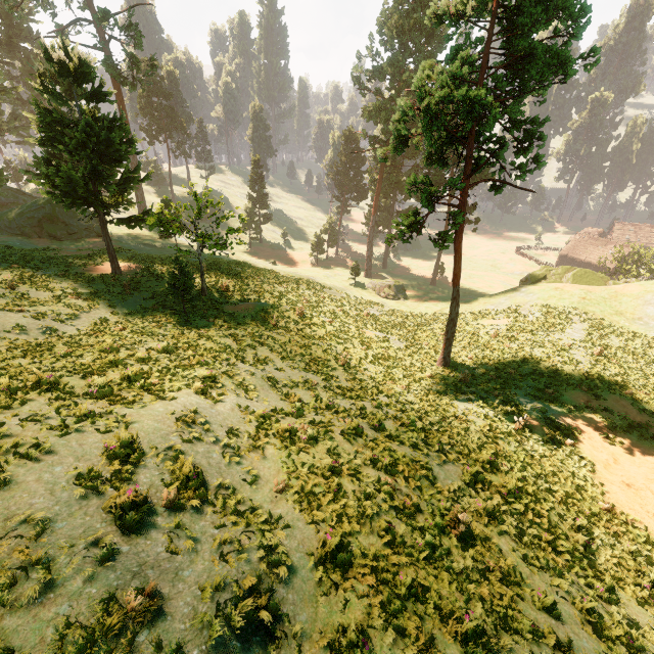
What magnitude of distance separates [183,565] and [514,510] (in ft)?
30.0

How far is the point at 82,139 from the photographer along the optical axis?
19281mm

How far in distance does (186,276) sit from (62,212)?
28.6 meters

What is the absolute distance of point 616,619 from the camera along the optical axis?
7.14 m

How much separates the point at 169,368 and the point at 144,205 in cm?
4778

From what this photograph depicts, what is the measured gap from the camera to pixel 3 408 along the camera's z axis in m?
7.30

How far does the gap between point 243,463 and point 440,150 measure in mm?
19620

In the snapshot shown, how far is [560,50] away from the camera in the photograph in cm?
1334

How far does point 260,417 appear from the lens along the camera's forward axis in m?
10.4

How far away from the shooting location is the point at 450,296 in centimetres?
4844

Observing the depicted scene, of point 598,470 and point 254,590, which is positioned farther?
point 598,470

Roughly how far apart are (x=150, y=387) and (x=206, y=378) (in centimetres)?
178

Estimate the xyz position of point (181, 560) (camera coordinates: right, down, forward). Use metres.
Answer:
(-2.37, 3.80, 5.32)

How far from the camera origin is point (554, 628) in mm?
6465

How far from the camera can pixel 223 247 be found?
69.8 ft

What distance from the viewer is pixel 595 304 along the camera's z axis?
3278 centimetres

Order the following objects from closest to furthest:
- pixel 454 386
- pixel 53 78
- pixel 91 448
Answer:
1. pixel 91 448
2. pixel 454 386
3. pixel 53 78

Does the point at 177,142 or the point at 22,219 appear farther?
the point at 177,142

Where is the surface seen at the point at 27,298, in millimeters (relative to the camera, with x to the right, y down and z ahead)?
(-15492, -1452, 16891)

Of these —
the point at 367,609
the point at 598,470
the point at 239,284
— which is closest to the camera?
the point at 367,609

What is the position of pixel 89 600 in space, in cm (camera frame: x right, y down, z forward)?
(-302, 347, 415)

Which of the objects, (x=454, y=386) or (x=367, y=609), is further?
(x=454, y=386)

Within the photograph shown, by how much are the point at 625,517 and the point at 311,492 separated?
36.3 feet
